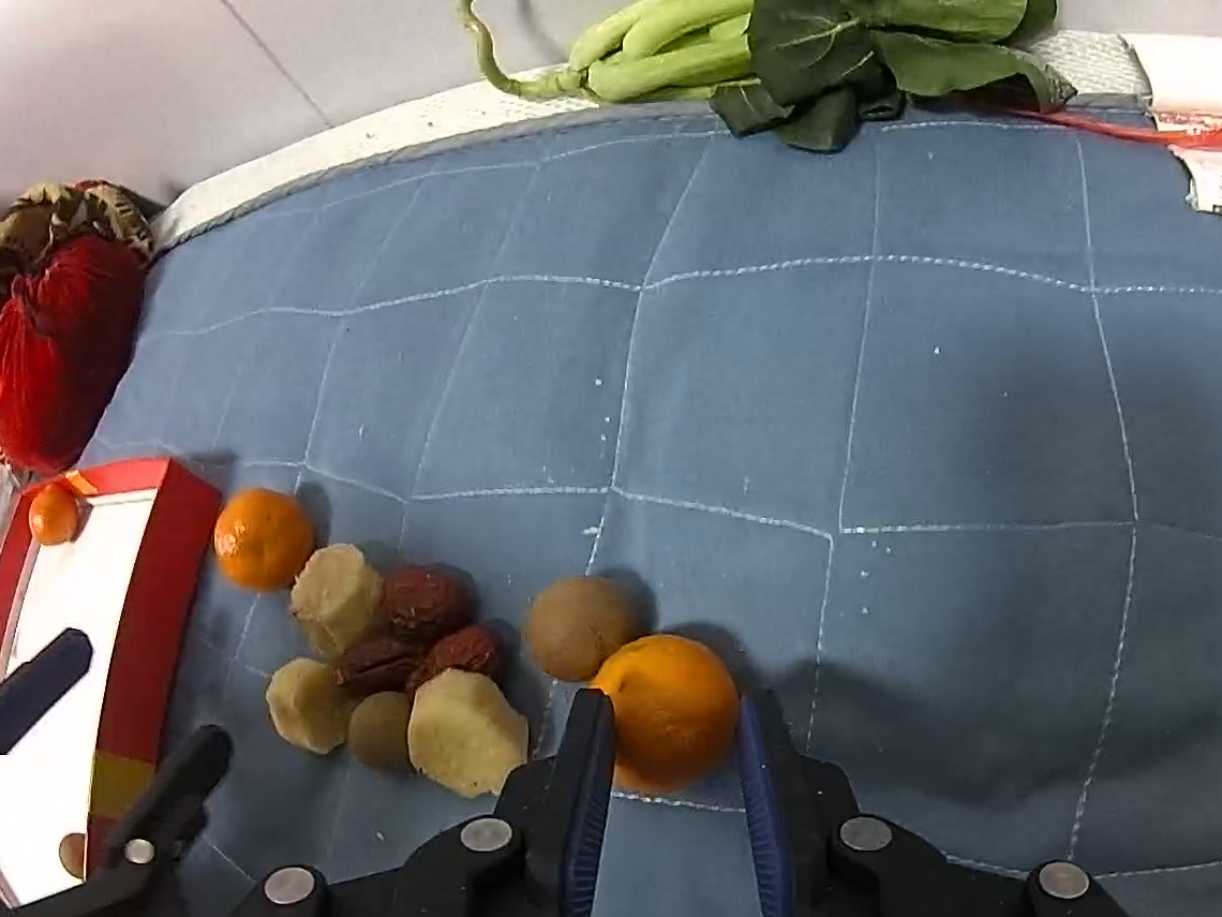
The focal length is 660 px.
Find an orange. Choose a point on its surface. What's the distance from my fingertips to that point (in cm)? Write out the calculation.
Where the fingertips would meet: pixel (678, 718), depth: about 12.9 cm
Orange: pixel (673, 693), depth: about 12.7 cm
Ahead = object depth - fingertip depth = 12.7 - 12.9 = -0.2 cm
Right of the fingertips: about -0.1 cm
Down from the fingertips: about -0.6 cm
Straight-line distance = sqrt(ahead^2 + right^2 + down^2) = sqrt((-0.2)^2 + (-0.1)^2 + (-0.6)^2) = 0.6 cm
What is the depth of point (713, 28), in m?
0.187
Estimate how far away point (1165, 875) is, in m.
0.094
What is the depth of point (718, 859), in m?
0.128
